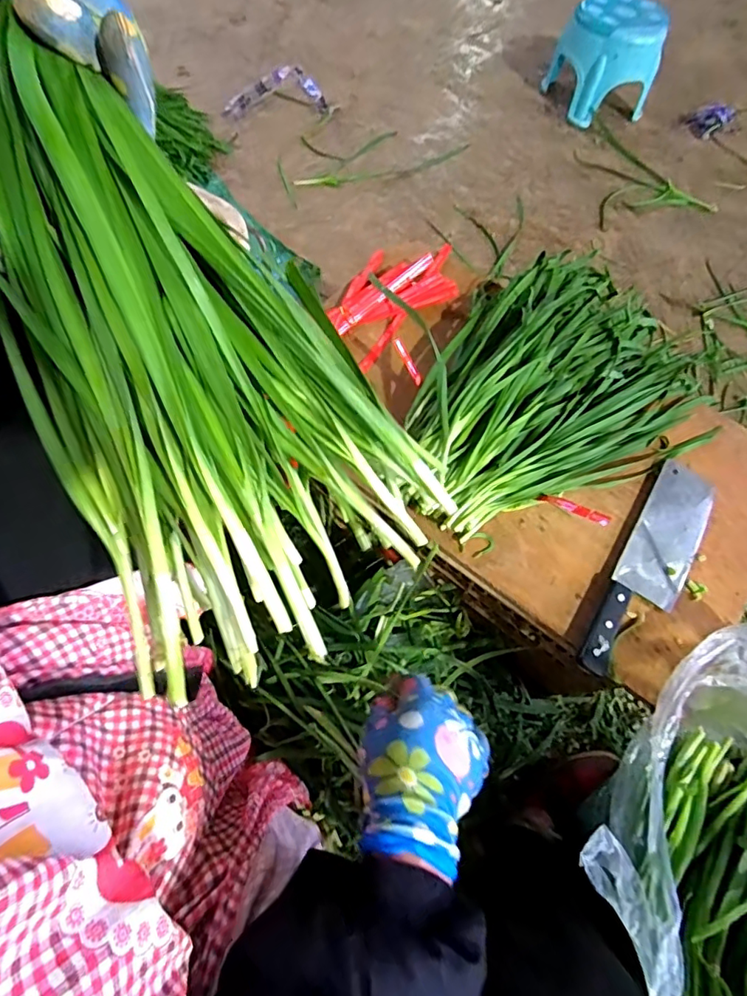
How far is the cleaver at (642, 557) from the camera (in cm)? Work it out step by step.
Endpoints: (695, 473), (603, 676)
Physical size ~ 23.5 cm
Size in pixels = sqrt((695 - 603)**2 + (676 - 473)**2) = 223 px
Focal length ~ 500 px
Depth = focal length * physical size / size in pixels = 500 * 23.5 / 223 = 52.7 cm
